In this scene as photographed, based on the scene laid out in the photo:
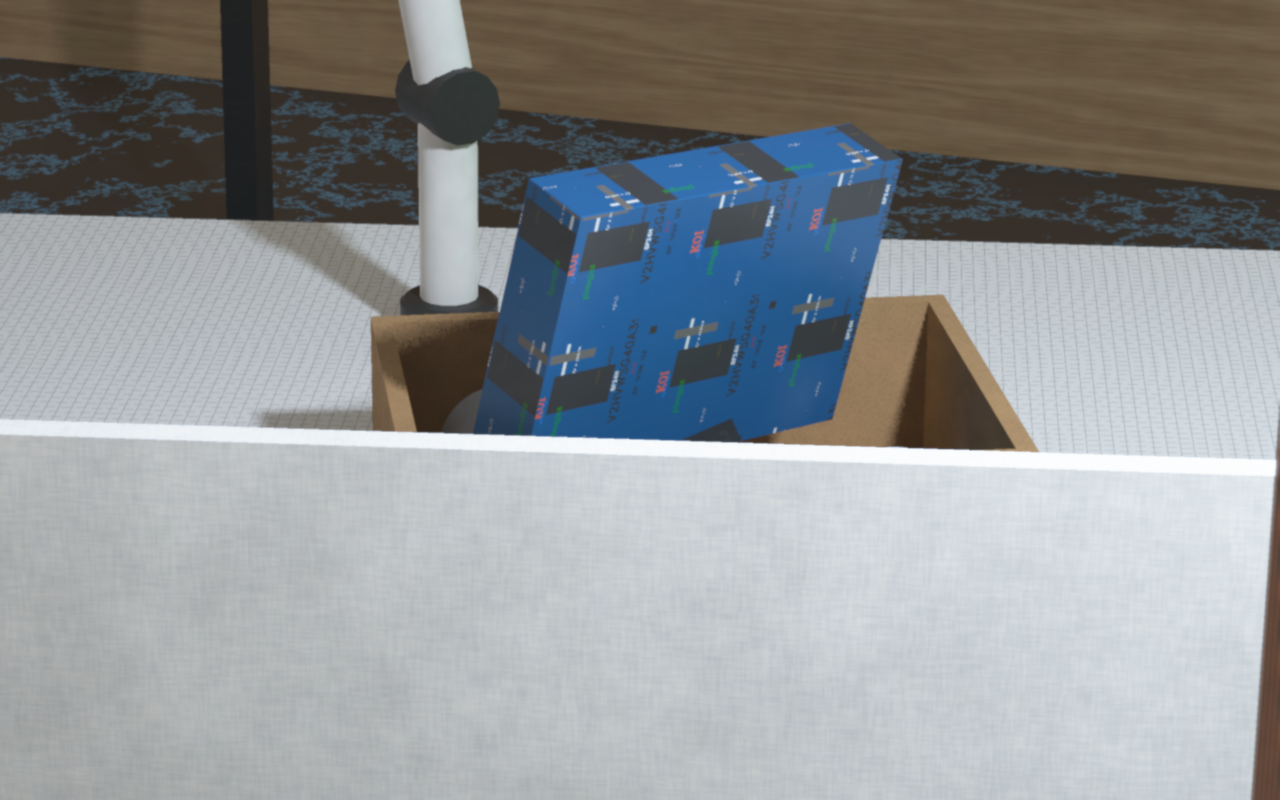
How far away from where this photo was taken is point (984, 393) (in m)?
2.618

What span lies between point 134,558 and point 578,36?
3771 mm

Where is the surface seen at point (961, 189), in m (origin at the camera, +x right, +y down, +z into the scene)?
(0.443, -0.290, 5.524)

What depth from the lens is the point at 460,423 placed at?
265.3cm

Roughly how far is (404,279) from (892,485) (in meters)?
1.204

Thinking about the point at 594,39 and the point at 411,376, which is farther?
the point at 594,39

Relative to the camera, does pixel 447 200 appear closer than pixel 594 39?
Yes

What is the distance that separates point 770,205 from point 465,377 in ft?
1.027

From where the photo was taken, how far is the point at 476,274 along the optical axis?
9.913 feet

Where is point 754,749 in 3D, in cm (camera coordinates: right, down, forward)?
(5.9, 18.1, 207.4)

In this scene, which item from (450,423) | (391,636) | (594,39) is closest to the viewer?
(391,636)

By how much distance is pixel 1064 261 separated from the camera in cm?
322.3

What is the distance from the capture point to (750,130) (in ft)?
18.847

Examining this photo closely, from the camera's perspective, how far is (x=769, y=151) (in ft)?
8.431

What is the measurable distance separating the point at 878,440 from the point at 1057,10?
9.241 feet

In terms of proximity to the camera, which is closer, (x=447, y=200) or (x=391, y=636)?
(x=391, y=636)

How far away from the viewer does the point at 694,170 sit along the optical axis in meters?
2.522

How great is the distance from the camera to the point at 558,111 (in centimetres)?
582.6

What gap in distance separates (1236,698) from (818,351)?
0.659m

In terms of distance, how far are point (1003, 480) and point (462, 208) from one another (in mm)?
1043

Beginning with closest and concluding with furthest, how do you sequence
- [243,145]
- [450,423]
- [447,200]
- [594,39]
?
[450,423]
[447,200]
[243,145]
[594,39]

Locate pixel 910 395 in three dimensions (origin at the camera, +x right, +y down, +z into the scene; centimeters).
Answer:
(18.9, -0.3, 280.4)

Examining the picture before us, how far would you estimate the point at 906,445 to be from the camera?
2818 millimetres
